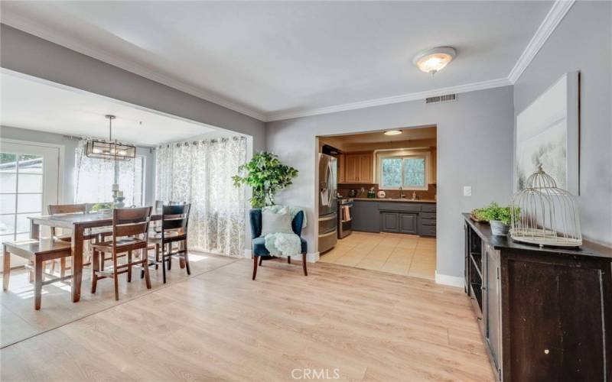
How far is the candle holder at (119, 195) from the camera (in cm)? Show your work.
Endpoints: (116, 183), (119, 207)
Physical size: about 36.9 cm
Apparent size = sqrt((119 - 116)^2 + (207 - 183)^2) = 24 px
Focal length: about 250 px
Distance = focal length * physical size / apparent size = 250 * 36.9 / 24 = 384.4 cm
